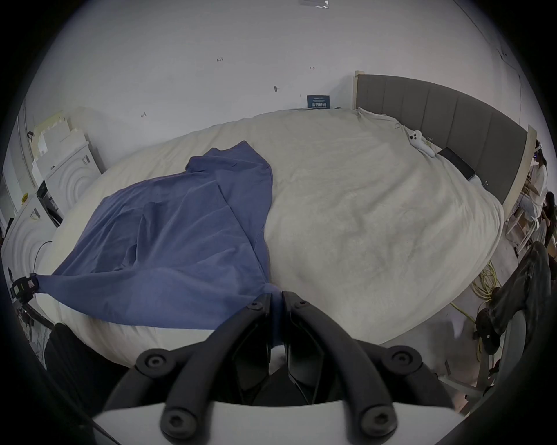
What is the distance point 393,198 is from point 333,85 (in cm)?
117.2

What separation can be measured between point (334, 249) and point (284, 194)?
13.6cm

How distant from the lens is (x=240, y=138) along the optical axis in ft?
1.787

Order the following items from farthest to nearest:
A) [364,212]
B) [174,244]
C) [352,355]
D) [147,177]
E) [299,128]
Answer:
[299,128]
[147,177]
[364,212]
[174,244]
[352,355]

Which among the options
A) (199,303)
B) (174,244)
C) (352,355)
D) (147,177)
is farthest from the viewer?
(147,177)

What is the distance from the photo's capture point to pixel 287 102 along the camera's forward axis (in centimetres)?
96.6

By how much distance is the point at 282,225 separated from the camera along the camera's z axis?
24.4 centimetres

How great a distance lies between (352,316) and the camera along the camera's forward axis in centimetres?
14.7

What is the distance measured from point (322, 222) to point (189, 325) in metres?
0.226

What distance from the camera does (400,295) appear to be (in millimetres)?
150

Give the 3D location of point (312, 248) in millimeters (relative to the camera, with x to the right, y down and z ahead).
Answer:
(45, 33, 212)

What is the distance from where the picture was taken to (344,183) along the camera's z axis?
0.305 m

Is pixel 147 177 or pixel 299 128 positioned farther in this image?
pixel 299 128

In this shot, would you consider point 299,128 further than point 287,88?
No

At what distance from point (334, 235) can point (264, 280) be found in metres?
0.114

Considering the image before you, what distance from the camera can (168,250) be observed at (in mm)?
209

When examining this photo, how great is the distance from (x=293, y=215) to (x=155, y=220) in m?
0.249

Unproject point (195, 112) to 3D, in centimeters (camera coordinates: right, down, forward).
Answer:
(-57.3, -76.6, 88.2)

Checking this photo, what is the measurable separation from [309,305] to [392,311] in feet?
0.450

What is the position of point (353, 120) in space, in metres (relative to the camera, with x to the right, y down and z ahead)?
(0.350, -0.478, 0.628)

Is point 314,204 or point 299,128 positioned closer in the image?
point 314,204

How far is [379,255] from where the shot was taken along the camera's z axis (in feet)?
0.626

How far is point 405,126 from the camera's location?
1.823 ft
